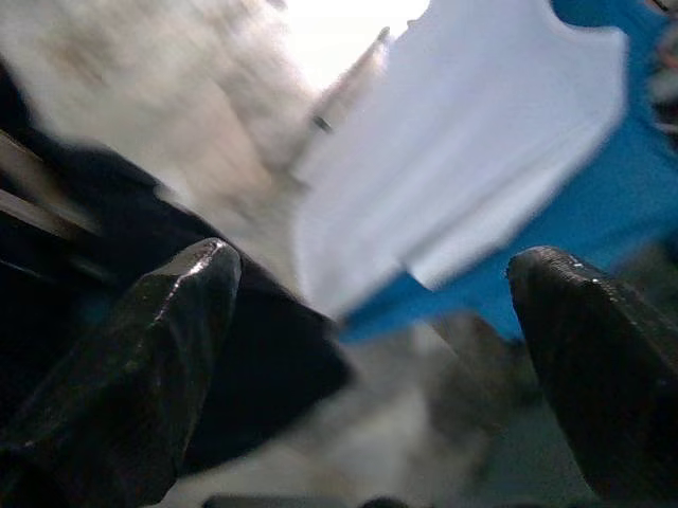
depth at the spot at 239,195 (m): 1.019
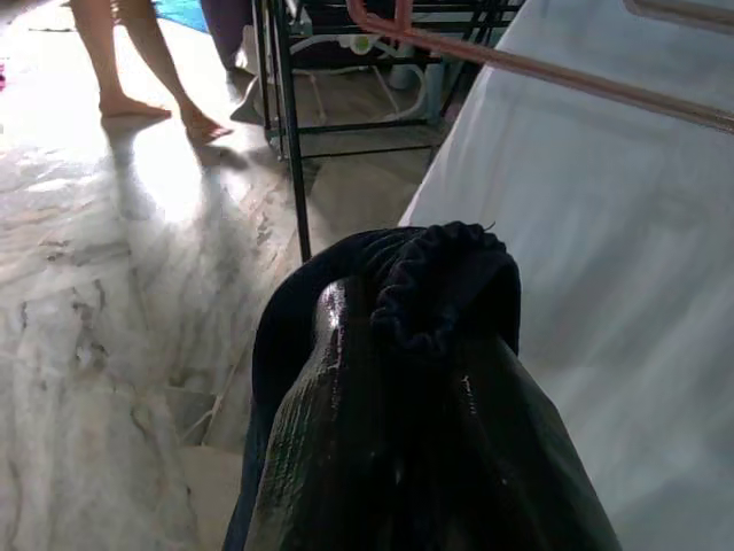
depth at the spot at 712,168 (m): 0.293
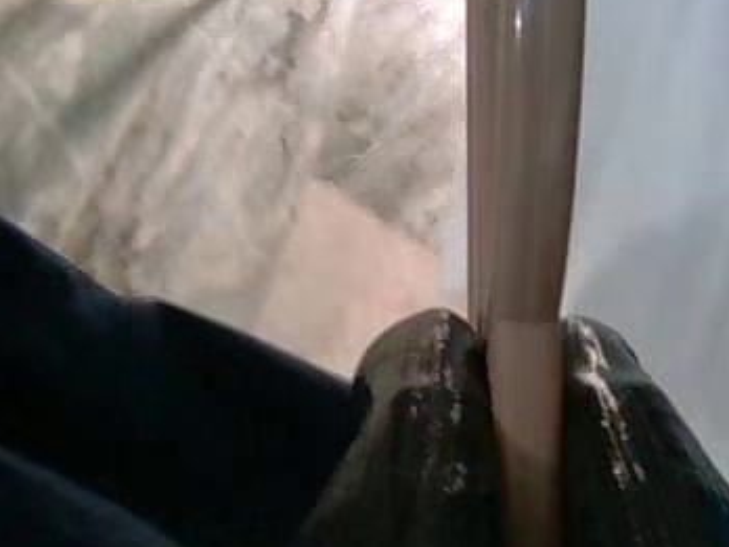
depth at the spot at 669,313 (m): 0.643
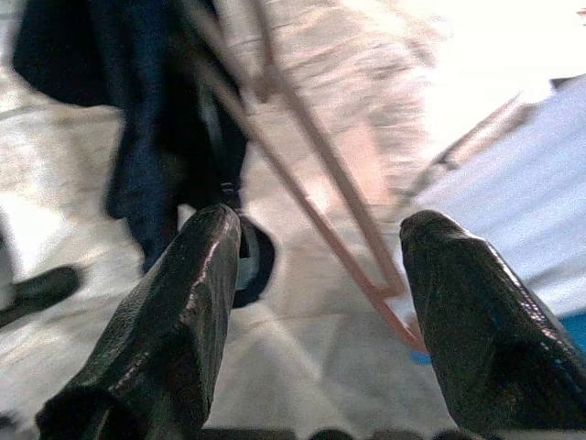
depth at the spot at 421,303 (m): 0.087
